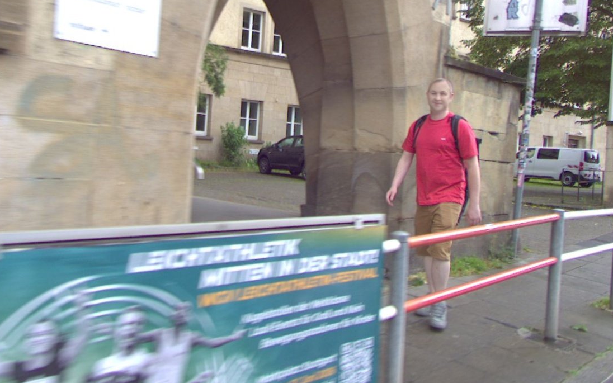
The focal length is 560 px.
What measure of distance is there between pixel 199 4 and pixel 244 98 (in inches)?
832

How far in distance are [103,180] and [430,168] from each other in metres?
2.49

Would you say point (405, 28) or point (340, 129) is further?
point (340, 129)

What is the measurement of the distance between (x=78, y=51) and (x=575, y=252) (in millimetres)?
6973

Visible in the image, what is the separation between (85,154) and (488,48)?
62.4 feet

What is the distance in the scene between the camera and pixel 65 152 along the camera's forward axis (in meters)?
2.90

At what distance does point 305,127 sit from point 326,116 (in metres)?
0.46

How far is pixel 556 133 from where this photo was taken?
129ft

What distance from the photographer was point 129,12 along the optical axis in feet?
10.3

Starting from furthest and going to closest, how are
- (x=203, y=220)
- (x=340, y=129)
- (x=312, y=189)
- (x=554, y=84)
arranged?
(x=554, y=84) > (x=312, y=189) > (x=340, y=129) > (x=203, y=220)

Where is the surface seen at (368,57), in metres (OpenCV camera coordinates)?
(0.60, -1.29, 5.59)

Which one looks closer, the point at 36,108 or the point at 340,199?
the point at 36,108

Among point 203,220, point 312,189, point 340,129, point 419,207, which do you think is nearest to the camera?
point 419,207

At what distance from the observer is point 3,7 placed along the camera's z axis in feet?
8.40

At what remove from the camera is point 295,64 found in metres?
6.65

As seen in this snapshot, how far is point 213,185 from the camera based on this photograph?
13800mm

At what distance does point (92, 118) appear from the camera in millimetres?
2996

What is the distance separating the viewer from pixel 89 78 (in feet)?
9.72

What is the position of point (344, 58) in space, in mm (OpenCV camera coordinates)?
(392, -1374, 6011)

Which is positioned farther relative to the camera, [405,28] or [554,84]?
[554,84]

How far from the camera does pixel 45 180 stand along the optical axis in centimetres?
283

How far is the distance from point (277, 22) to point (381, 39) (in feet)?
6.13

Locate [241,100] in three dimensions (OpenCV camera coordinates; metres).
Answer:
(-2.81, -3.82, 23.82)
